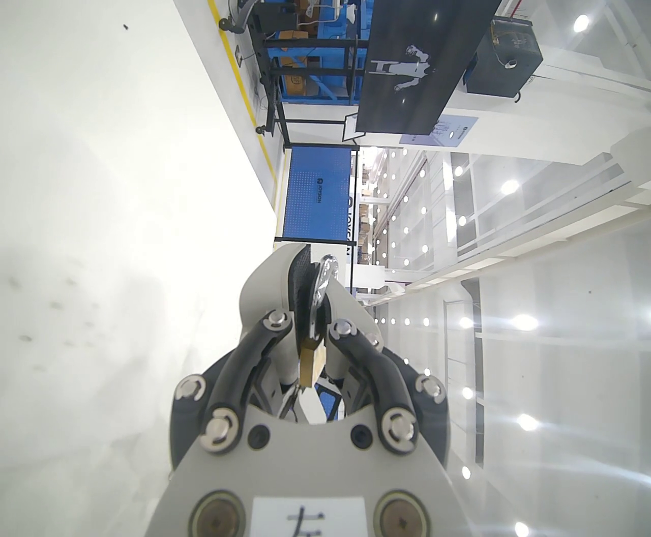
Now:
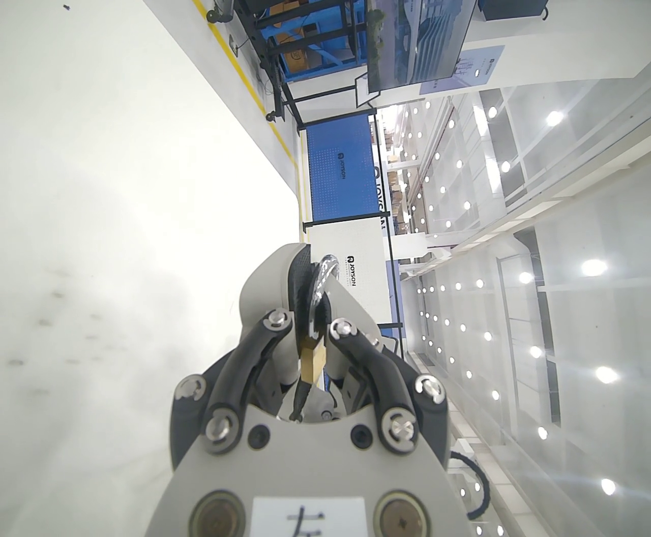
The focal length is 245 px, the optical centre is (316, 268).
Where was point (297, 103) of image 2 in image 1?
[287, 124]
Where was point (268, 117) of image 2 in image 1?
[258, 129]
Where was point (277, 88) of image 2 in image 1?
[273, 105]
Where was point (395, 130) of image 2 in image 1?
[372, 168]
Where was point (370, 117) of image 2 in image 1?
[353, 151]
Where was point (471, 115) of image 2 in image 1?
[440, 169]
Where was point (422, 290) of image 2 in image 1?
[374, 320]
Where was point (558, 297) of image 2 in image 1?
[492, 345]
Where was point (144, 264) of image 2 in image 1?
[142, 263]
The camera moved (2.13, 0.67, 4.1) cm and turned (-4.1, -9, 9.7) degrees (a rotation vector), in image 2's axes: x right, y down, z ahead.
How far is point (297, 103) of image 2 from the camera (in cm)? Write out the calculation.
Same point in image 1: (287, 124)
Lens distortion: small
Without the rotation = (287, 124) rotated by (4.1, 9, -9.7) degrees = (299, 106)
Shift in y = 106 - 103 = 3 px, too small to triangulate
Depth ≈ 303.8 cm
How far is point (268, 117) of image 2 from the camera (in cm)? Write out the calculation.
Same point in image 1: (258, 129)
Lens distortion: small
Without the rotation = (258, 129) rotated by (4.1, 9, -9.7) degrees = (272, 119)
Shift in x = 272 - 268 = 4 px, too small to triangulate
Depth ≈ 229.0 cm
